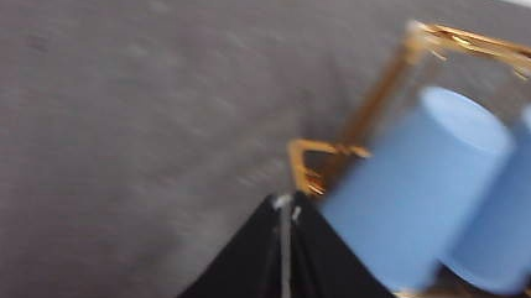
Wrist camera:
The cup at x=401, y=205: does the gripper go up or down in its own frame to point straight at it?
down
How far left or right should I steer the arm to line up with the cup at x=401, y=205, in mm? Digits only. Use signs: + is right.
+66
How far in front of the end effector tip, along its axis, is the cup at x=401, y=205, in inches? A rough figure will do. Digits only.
7
